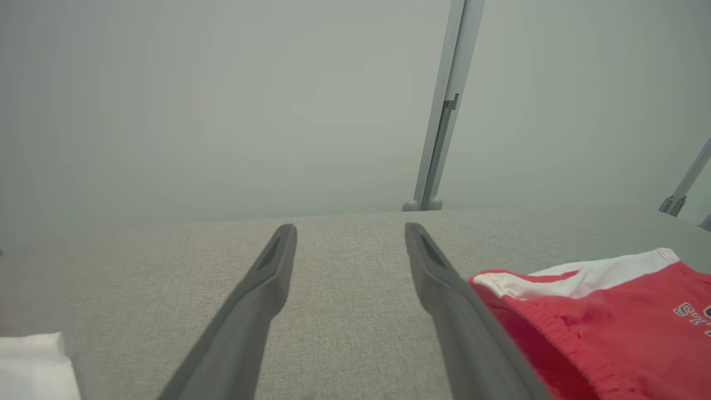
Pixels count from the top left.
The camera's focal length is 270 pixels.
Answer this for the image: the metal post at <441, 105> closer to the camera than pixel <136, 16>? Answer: No.
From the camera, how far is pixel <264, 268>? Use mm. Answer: ~81mm.
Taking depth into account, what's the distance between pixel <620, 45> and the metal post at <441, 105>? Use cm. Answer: ~47.7cm.
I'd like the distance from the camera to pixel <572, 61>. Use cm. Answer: ~62.6cm.
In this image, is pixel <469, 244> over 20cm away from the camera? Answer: Yes.
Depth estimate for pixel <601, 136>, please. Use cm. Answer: ~75.4cm.
